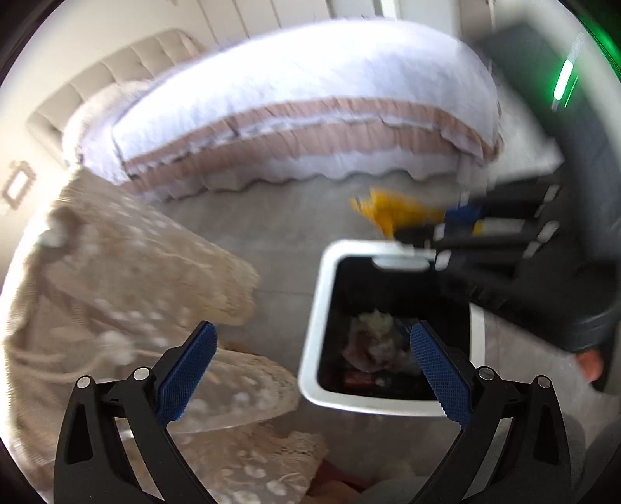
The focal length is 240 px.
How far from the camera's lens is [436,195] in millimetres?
663

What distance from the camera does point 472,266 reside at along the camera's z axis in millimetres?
82

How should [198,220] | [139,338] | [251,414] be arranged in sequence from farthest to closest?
1. [198,220]
2. [251,414]
3. [139,338]

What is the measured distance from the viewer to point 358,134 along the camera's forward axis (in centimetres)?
60.0

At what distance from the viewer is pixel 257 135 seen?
65.2 cm

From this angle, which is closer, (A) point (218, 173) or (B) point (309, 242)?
(B) point (309, 242)

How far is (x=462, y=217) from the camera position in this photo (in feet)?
0.388

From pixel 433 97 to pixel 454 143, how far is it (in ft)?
0.440

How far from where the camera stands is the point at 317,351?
0.249 meters

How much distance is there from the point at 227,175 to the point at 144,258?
752 mm

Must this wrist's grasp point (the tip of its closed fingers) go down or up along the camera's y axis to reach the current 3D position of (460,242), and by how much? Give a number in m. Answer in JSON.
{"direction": "up", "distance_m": 0.043}

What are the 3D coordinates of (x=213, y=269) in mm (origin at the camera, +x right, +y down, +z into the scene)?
(-125, 13, 287)

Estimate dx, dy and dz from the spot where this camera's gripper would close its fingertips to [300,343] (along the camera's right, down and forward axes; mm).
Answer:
(-26, 165, 414)

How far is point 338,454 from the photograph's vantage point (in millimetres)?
388

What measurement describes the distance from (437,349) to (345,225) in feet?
2.046

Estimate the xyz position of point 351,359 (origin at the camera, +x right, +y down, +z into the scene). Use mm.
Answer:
(80, 200, 445)

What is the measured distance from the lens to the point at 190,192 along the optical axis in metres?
0.947

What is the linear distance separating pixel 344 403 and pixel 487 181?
33.09 inches

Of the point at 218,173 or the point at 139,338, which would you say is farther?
the point at 218,173

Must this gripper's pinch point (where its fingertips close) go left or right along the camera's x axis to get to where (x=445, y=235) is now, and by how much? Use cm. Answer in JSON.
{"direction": "right", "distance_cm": 7.0}

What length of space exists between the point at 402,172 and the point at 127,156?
3.684ft

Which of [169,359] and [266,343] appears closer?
[169,359]

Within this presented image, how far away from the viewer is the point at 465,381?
61mm

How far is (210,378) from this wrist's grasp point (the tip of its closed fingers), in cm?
10.1

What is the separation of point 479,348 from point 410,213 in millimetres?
195

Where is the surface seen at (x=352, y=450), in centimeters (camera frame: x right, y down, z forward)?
(8.8, 41.0, 38.7)

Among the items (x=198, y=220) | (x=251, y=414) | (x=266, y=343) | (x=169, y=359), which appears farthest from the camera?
(x=198, y=220)
